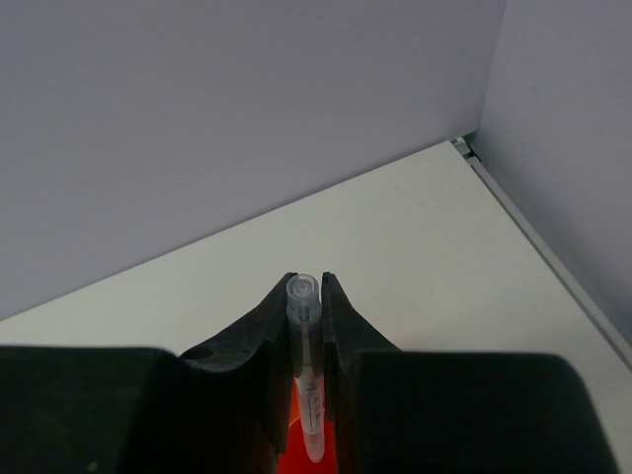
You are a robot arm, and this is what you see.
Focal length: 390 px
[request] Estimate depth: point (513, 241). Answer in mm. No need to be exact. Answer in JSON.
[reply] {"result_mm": 395}
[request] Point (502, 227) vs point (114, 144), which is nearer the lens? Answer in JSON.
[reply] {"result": "point (114, 144)"}
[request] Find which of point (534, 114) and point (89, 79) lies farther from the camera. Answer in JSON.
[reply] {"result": "point (534, 114)"}
